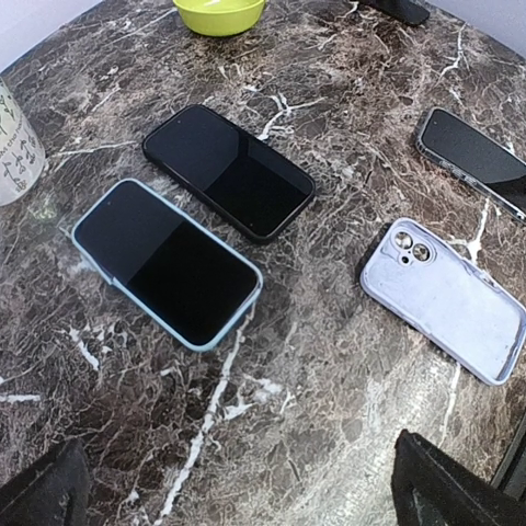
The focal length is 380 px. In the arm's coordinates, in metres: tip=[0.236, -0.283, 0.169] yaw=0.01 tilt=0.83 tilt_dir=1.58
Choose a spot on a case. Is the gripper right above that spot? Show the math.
Case: pixel (442, 295)
Spot straight below the gripper: (243, 438)
Offset right in the picture ≈ 0.161 m
Offset up in the picture ≈ 0.094 m
Picture right, in the arm's axes = (cos(yaw), sin(yaw)) = (cos(0.01), sin(0.01)) = (1.000, 0.010)
Picture up, in the arm's axes = (-sin(yaw), cos(yaw)) = (-0.010, 1.000)
Move = offset right × picture right + offset up × picture up = 0.161 × (1.000, 0.010) + 0.094 × (-0.010, 1.000) = (0.160, 0.096) m
Goal = tip + move = (0.236, -0.283) + (0.160, 0.096) = (0.396, -0.187) m
Distance to move = √(0.160² + 0.096²) = 0.187 m
Lined up (within 0.02 m)? 0.187 ≥ 0.02, so no
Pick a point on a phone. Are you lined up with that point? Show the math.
Phone: pixel (230, 170)
Spot straight below the gripper: (243, 438)
Offset right in the picture ≈ -0.005 m
Offset up in the picture ≈ 0.207 m
Picture right, in the arm's axes = (cos(yaw), sin(yaw)) = (cos(0.01), sin(0.01)) = (1.000, 0.010)
Picture up, in the arm's axes = (-sin(yaw), cos(yaw)) = (-0.010, 1.000)
Move = offset right × picture right + offset up × picture up = -0.005 × (1.000, 0.010) + 0.207 × (-0.010, 1.000) = (-0.007, 0.207) m
Goal = tip + move = (0.236, -0.283) + (-0.007, 0.207) = (0.229, -0.076) m
Distance to move = √((-0.007)² + 0.207²) = 0.207 m
Lined up (within 0.02 m)? 0.207 ≥ 0.02, so no
